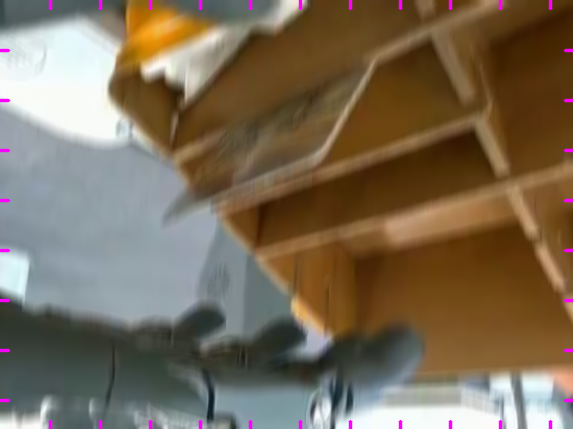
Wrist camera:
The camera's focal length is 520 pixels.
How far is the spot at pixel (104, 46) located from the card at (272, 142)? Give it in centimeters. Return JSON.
{"value_cm": 11.4}
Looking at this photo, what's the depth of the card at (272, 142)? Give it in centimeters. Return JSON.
{"value_cm": 13.8}
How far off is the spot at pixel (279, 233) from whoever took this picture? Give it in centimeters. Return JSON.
{"value_cm": 20.5}
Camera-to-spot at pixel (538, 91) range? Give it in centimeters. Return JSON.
{"value_cm": 15.5}
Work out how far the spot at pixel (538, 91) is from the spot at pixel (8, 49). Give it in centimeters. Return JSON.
{"value_cm": 20.2}
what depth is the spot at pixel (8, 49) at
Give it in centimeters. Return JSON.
{"value_cm": 21.3}
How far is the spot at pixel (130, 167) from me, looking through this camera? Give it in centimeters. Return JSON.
{"value_cm": 190.4}
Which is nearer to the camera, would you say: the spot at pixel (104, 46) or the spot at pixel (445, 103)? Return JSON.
{"value": "spot at pixel (445, 103)"}
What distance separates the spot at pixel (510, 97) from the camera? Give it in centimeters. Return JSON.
{"value_cm": 16.1}
